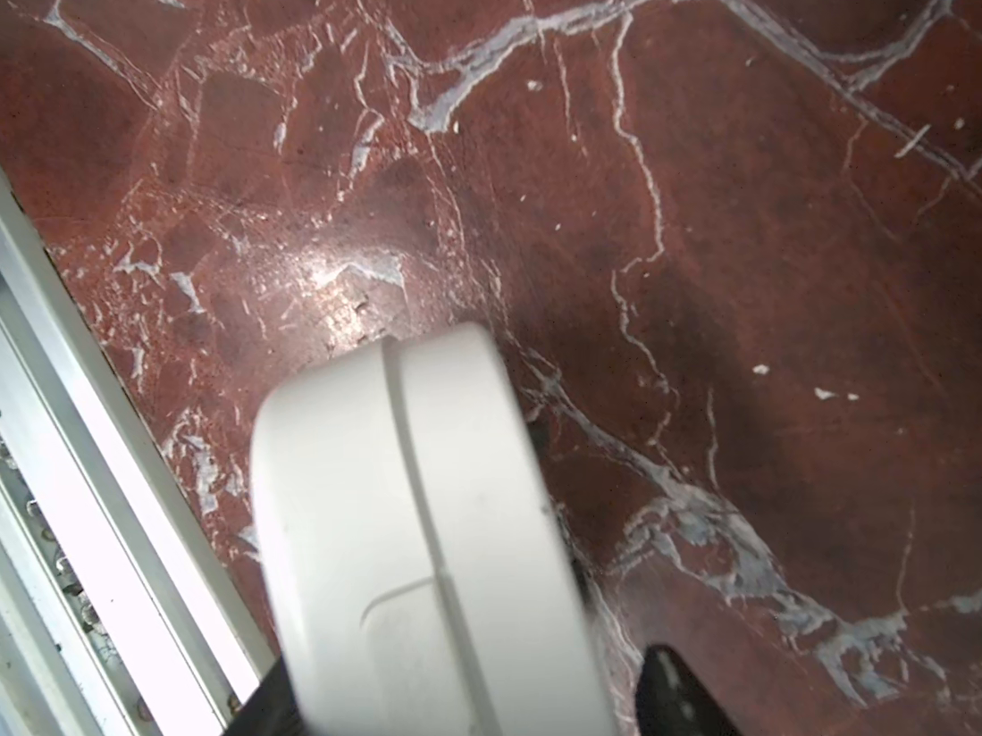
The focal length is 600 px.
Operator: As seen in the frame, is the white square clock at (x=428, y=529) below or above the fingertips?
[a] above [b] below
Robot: a
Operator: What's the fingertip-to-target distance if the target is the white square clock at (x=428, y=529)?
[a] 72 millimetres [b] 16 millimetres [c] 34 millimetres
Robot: c
